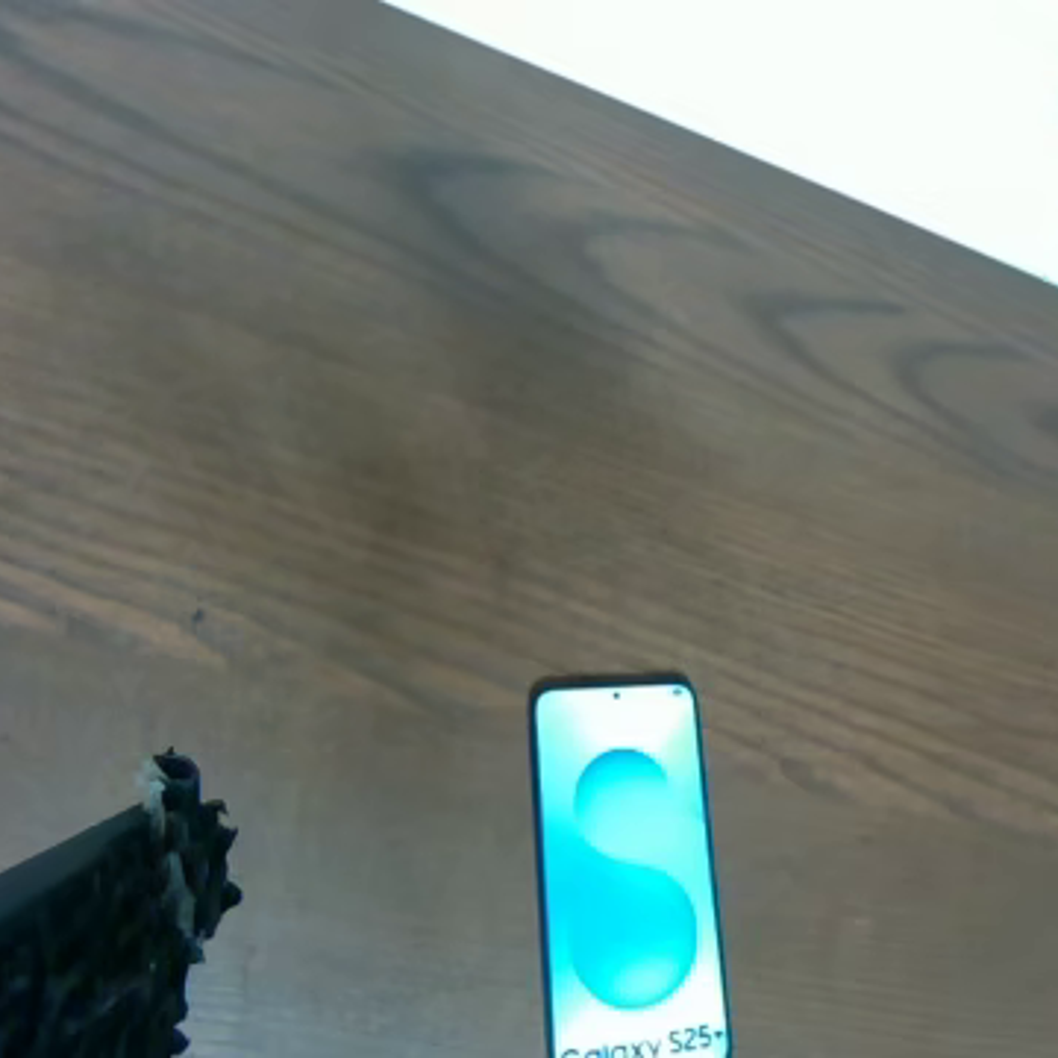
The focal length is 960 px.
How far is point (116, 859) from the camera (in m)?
0.084
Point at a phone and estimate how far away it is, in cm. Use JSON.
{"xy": [639, 1003], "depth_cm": 38.0}
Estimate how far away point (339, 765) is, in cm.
37.4
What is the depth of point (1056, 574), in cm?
54.3
